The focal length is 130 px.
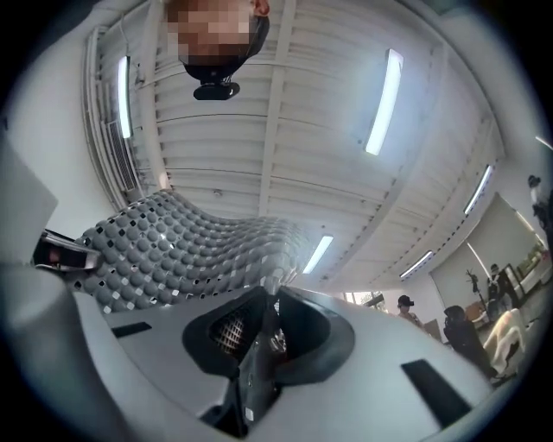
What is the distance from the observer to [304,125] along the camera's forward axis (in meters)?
1.210

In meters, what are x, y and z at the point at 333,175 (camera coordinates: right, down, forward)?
(0.762, -0.605, 1.543)

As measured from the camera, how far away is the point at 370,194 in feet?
5.395

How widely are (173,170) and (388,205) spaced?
129.65 inches

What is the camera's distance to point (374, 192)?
63.62 inches

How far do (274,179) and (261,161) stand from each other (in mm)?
277

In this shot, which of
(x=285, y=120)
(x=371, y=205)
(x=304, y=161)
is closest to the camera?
(x=285, y=120)

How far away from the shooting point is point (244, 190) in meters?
1.785

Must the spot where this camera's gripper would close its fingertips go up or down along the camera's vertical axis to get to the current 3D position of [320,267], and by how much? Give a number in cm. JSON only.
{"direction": "down", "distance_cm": 100.8}

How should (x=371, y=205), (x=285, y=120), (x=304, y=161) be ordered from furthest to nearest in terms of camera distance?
1. (x=371, y=205)
2. (x=304, y=161)
3. (x=285, y=120)

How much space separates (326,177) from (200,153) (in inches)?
66.08

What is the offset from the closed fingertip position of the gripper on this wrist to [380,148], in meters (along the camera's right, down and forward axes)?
(1.081, -0.796, 0.884)

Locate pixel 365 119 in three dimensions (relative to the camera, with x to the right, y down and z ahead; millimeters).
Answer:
(1025, -1161, 1059)

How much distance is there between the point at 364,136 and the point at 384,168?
21.90 inches

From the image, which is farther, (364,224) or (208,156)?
(364,224)

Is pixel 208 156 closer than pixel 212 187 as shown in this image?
Yes

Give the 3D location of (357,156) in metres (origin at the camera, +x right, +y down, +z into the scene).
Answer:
(1.027, -0.813, 1.348)

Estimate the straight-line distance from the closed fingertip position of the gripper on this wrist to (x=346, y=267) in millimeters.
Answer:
3026

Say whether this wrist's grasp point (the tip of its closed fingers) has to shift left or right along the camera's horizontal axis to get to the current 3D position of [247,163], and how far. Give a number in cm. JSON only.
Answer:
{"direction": "left", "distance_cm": 32.5}

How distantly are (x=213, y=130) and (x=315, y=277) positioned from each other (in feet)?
12.124

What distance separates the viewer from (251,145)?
1390 mm

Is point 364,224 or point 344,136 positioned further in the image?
point 364,224

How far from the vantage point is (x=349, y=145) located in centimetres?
127.8

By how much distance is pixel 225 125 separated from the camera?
1.245m

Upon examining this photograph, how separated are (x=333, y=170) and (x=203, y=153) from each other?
66.13 inches

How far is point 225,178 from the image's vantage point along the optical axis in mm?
1677

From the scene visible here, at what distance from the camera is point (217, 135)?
1.312 metres
